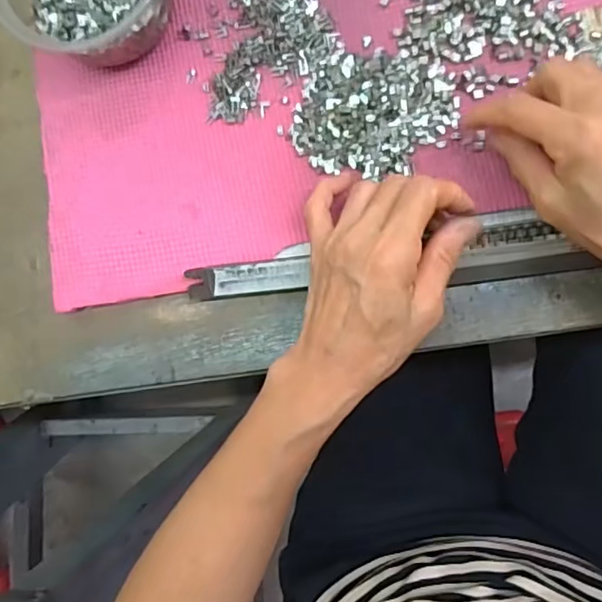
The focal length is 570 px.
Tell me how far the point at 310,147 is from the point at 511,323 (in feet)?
0.56

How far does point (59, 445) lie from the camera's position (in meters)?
1.01

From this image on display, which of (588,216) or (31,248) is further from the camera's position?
(31,248)

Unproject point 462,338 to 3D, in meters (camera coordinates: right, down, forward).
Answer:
(0.103, 0.024, 0.358)

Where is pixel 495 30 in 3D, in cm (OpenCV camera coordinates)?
(12.4, -17.1, 35.5)

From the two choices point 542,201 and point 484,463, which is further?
point 484,463

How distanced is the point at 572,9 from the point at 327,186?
0.19m

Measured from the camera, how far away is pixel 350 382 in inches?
11.95

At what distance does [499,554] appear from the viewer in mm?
424

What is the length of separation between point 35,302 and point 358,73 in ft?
0.89

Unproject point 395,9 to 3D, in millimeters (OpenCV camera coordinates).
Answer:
(63, -192, 371)

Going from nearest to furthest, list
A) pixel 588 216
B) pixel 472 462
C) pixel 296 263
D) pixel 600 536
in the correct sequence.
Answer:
1. pixel 588 216
2. pixel 296 263
3. pixel 600 536
4. pixel 472 462

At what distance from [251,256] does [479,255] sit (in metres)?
0.14

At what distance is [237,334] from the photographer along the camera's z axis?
14.97 inches

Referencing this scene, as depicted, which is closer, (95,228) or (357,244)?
(357,244)

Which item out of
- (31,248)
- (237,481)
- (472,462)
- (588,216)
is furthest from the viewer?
(472,462)

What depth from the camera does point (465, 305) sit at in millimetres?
359

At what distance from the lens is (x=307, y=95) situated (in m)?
0.37

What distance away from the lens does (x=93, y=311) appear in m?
0.40

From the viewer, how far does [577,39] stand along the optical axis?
13.69 inches

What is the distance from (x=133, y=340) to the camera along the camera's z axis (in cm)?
39.1

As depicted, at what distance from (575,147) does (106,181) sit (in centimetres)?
29.2

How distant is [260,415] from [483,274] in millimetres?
159
